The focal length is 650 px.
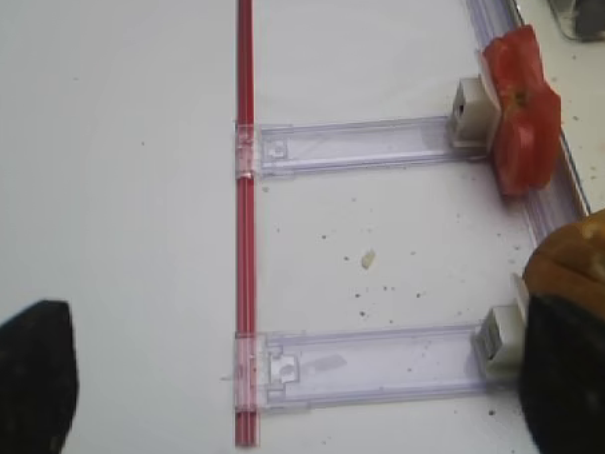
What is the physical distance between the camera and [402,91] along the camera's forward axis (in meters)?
0.424

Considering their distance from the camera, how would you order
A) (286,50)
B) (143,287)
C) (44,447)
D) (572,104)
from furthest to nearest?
(286,50), (572,104), (143,287), (44,447)

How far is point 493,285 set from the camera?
354 millimetres

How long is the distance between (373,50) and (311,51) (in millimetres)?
42

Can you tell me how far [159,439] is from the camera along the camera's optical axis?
322mm

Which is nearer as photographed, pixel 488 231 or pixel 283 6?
pixel 488 231

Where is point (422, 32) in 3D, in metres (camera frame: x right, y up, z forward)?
(0.083, 0.135, 0.450)

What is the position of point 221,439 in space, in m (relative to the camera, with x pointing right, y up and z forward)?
(-0.039, -0.102, 0.321)

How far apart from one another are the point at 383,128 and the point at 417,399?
16.8 cm

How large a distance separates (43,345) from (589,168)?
14.08 inches

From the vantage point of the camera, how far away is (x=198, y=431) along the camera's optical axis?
12.72 inches

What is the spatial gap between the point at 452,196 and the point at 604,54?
15.4 cm

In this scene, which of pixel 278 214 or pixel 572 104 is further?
pixel 572 104

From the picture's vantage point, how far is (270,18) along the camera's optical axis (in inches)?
18.32

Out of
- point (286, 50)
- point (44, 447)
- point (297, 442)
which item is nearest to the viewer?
point (44, 447)

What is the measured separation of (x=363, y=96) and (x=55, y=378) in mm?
352

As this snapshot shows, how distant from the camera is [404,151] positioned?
400mm

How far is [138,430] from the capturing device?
32.5cm

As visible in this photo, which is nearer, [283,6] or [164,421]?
[164,421]

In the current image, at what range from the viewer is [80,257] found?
37.5 cm

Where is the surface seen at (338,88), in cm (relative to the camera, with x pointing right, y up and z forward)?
(2.4, 9.2, 42.9)

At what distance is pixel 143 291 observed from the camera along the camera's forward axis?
362 millimetres

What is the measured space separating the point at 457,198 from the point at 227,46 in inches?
7.65
